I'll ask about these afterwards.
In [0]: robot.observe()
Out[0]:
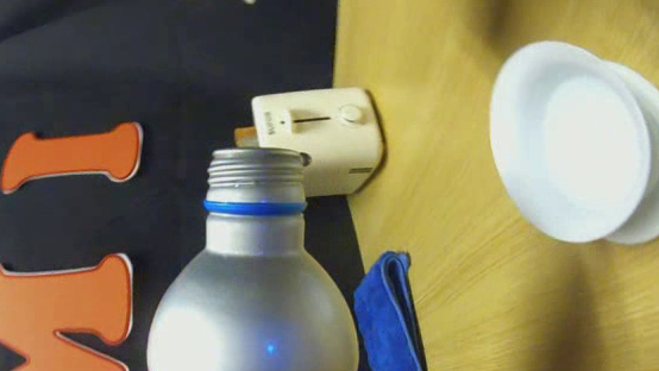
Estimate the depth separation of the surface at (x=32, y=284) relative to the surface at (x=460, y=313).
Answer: by 149 mm
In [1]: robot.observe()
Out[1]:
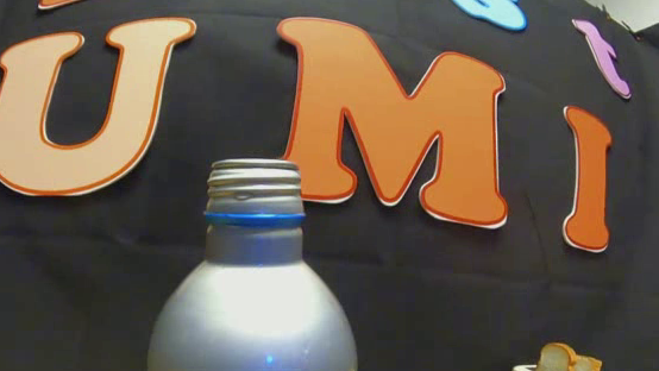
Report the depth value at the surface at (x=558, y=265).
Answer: Depth: 541 mm.
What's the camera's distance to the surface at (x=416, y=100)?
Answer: It's 549 mm away.
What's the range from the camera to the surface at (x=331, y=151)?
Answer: The surface at (x=331, y=151) sits about 489 mm away.
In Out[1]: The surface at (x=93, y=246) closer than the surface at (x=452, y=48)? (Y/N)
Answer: Y
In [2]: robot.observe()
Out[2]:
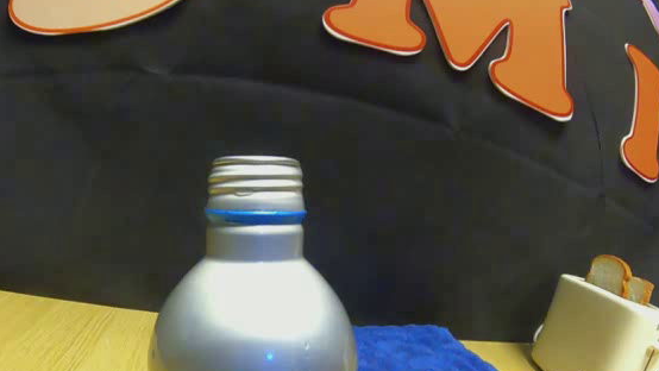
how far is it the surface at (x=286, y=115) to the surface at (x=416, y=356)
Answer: They're about 321 mm apart.
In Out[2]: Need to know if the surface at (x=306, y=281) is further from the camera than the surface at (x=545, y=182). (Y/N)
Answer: N
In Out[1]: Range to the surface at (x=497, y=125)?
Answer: 591 mm, roughly.
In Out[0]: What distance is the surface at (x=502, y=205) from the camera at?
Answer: About 266 mm from the camera.
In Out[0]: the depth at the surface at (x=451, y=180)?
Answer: I'd say 344 mm.
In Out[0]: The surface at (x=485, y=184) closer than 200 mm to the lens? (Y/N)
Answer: N
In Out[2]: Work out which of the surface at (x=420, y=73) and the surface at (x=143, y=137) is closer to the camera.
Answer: The surface at (x=143, y=137) is closer to the camera.
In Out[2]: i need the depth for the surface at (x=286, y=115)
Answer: 398 mm, roughly.
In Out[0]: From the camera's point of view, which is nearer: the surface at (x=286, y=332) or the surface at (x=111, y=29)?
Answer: The nearer one is the surface at (x=286, y=332).
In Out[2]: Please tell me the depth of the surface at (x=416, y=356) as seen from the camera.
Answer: Roughly 368 mm.
